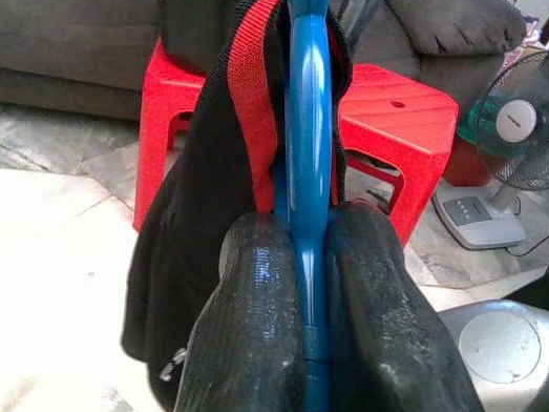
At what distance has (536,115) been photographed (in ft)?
3.371

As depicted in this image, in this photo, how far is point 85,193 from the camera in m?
1.104

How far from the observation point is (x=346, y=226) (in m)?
0.082

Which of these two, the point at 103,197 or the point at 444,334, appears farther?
the point at 103,197

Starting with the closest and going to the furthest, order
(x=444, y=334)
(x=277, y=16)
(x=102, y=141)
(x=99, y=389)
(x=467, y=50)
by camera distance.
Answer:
1. (x=444, y=334)
2. (x=277, y=16)
3. (x=99, y=389)
4. (x=467, y=50)
5. (x=102, y=141)

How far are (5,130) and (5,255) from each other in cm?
43.5

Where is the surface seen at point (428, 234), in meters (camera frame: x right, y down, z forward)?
(0.475, 0.090, 1.308)

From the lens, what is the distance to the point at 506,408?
0.301m

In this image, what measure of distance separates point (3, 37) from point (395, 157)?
93.9 centimetres

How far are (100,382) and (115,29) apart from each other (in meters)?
0.793

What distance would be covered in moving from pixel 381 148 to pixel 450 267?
0.603 meters

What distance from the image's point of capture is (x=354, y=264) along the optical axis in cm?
7.1

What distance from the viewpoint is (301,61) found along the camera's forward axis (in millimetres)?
85

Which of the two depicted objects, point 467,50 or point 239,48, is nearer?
point 239,48

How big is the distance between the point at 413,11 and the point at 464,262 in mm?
719

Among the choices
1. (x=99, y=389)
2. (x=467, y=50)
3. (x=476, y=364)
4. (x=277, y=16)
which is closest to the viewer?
(x=277, y=16)

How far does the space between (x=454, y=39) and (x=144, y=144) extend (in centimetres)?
77.1

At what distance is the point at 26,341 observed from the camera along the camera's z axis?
84.6cm

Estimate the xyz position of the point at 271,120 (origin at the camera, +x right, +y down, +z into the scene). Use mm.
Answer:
(-1, -20, 99)

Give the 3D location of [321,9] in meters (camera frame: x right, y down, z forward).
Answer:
(0.010, -0.040, 0.086)

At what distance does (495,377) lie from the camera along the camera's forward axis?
304 millimetres

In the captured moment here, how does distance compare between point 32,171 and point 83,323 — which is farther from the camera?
point 32,171

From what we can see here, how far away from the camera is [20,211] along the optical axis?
103.2 cm
